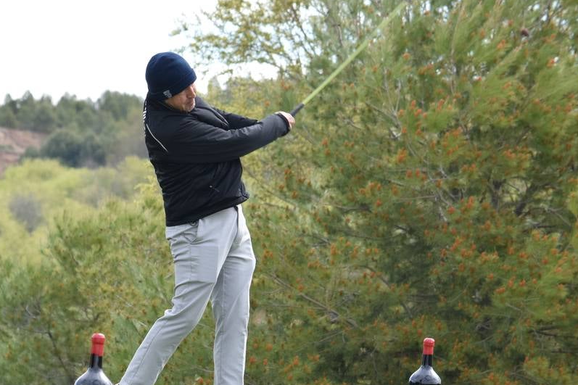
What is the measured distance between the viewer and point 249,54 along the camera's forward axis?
57204 millimetres

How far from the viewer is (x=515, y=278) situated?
2633cm

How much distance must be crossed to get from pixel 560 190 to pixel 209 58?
3026 centimetres

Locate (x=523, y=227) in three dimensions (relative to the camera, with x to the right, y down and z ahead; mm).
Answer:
(2875, 427, 29026)

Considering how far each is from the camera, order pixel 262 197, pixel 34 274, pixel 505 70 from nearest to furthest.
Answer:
1. pixel 505 70
2. pixel 262 197
3. pixel 34 274

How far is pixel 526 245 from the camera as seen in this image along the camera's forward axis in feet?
87.4

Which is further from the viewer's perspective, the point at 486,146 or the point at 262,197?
the point at 262,197

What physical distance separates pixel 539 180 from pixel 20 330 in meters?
20.6

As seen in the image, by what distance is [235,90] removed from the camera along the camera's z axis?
57.1 m

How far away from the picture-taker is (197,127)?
1251 centimetres

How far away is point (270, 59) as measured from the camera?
5604 cm

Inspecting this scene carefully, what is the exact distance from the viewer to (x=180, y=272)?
12.8 meters

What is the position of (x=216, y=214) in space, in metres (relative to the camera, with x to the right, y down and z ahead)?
(-0.39, 0.12, 12.83)

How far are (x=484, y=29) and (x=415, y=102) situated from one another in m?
1.41

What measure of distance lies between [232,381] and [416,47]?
57.0 ft

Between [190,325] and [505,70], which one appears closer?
[190,325]

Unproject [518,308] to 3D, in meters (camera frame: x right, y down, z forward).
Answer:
(2.59, 1.31, 26.75)

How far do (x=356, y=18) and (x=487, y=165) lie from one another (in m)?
4.96

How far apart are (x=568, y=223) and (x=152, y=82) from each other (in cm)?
1703

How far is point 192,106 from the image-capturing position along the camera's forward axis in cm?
1270

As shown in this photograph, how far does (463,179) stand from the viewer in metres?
28.1

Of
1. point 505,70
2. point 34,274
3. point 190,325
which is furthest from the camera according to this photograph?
point 34,274

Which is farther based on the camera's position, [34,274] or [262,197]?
[34,274]
